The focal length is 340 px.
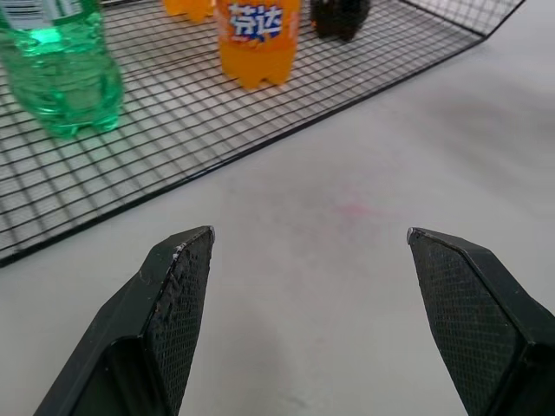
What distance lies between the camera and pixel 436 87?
12.56 inches

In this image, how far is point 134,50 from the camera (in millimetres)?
301

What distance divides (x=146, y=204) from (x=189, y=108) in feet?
0.31

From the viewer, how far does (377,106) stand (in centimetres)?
28.7

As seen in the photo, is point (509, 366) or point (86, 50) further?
point (86, 50)

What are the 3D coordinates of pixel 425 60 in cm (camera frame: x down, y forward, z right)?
(-15.3, 34.6, 15.1)

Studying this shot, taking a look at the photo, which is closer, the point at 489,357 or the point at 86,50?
the point at 489,357

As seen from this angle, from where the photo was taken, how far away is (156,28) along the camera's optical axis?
0.33 metres

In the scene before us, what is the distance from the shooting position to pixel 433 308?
88mm

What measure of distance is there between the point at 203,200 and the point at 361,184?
4.06 inches

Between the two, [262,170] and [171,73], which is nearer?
[262,170]

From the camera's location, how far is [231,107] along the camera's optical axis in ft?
0.86

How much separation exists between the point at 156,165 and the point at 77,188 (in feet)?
0.15

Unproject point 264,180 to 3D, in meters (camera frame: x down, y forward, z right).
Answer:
(-0.018, 0.218, -0.009)

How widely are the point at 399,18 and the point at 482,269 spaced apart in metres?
0.43

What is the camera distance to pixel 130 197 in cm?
19.7

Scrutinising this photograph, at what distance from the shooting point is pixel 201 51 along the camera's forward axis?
0.31 m

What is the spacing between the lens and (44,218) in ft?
0.59

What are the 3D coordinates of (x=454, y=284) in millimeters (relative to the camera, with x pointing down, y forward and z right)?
(17, 78, 41)

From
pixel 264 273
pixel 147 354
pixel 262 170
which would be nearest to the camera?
pixel 147 354

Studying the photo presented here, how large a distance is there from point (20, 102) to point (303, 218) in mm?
186

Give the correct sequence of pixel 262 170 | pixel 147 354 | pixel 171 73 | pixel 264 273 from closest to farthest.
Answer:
pixel 147 354 < pixel 264 273 < pixel 262 170 < pixel 171 73

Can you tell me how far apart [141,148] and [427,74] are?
0.28 meters
